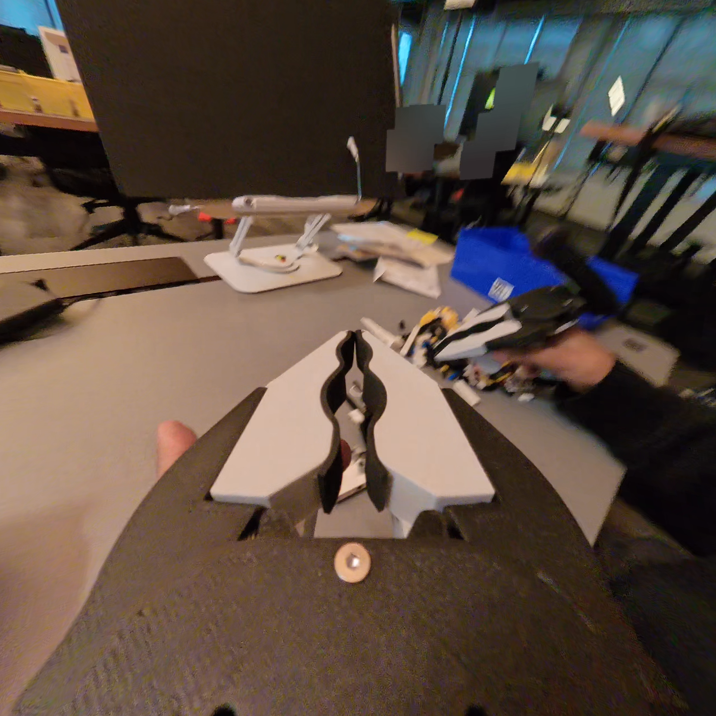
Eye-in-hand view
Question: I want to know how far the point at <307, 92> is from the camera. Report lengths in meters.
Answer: 0.43 m.

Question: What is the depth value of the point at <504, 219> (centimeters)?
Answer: 402 cm.

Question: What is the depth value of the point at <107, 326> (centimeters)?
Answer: 37 cm.

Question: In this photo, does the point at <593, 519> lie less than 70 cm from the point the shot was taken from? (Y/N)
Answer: Y.

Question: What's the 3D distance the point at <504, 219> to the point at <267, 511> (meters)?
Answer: 4.81 m.

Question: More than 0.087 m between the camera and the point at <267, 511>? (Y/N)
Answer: N.

